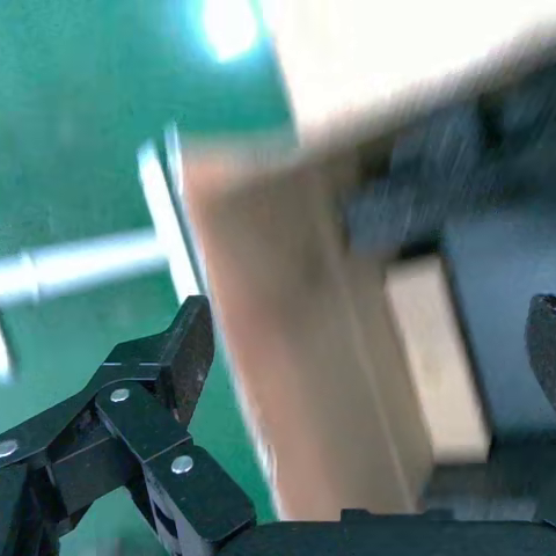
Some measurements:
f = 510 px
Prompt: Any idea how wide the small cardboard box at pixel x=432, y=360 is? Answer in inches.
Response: Probably around 2.0 inches.

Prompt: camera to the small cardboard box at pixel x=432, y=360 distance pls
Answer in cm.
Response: It's roughly 43.3 centimetres from the lens.

